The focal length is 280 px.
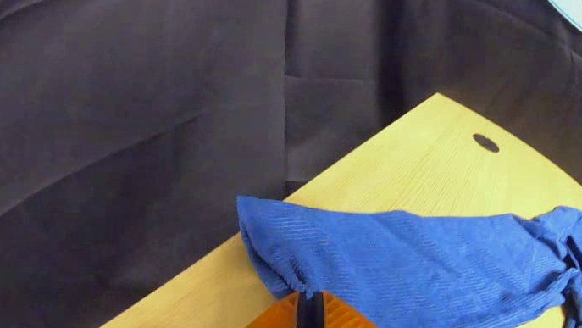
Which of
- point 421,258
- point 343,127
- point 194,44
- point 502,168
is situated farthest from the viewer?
point 343,127

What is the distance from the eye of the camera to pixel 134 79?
0.380 meters

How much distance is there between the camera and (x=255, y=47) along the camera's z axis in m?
0.500

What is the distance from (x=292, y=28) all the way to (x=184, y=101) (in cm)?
28.1

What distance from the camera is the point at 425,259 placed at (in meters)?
0.201

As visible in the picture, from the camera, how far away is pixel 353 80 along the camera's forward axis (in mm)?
616

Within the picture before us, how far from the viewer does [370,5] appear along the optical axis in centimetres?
48.1

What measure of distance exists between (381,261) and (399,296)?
0.037 meters

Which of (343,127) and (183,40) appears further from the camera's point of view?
(343,127)

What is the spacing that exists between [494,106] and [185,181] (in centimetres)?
68.7

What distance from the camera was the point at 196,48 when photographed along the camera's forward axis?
426 millimetres

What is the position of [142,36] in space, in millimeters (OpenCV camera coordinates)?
(-241, -245, 349)

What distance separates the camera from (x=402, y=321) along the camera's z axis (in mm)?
153

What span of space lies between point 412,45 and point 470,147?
0.300 meters

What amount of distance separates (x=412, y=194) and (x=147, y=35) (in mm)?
470

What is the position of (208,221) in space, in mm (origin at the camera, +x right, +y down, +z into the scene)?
(-213, 162, 657)

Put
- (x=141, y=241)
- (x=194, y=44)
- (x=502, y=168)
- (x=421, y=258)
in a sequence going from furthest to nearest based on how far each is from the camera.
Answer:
(x=141, y=241) → (x=194, y=44) → (x=502, y=168) → (x=421, y=258)

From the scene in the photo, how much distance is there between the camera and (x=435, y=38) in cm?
45.6

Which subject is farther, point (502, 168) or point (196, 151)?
point (196, 151)

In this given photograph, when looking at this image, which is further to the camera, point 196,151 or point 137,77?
point 196,151

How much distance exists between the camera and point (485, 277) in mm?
183

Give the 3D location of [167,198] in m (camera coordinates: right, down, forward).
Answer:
(-0.269, 0.077, 0.539)

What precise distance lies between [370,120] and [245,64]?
14.61 inches
